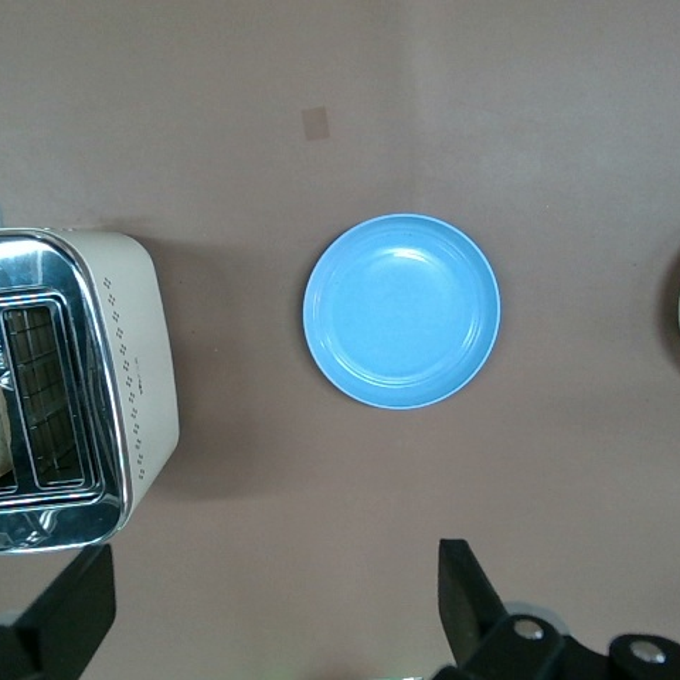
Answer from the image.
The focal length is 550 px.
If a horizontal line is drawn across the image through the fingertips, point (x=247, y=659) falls below it.
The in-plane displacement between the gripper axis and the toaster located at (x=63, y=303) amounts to 16.9 cm left and 7.2 cm up.
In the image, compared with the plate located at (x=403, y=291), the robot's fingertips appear lower.
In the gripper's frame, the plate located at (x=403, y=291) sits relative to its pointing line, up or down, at 8.3 cm up.
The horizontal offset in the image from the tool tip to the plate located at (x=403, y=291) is 10.0 cm right.
